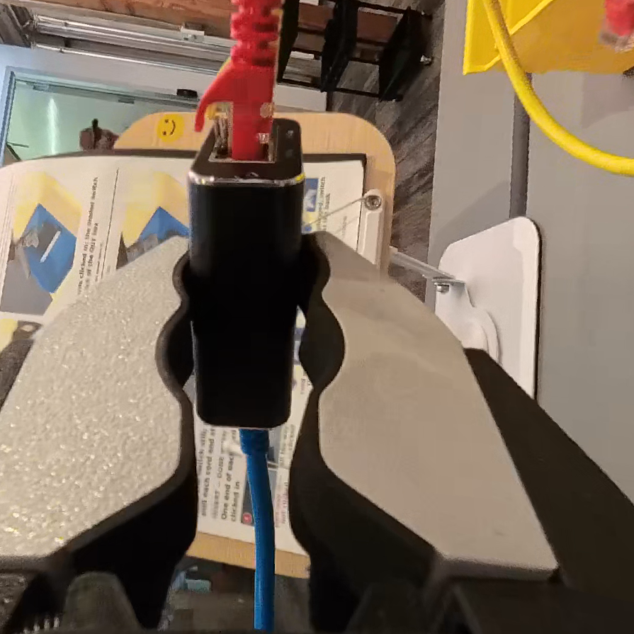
distance from the small black switch @ [244, 337] to the surface at [289, 436] (cm)? Just the number.
Answer:
31.0
Camera distance of the small black switch @ [244, 337] (cm)? Just the number.
Answer:
11.5
Is the camera closer to the surface at [177, 290] than to the surface at [289, 436]?
Answer:
Yes
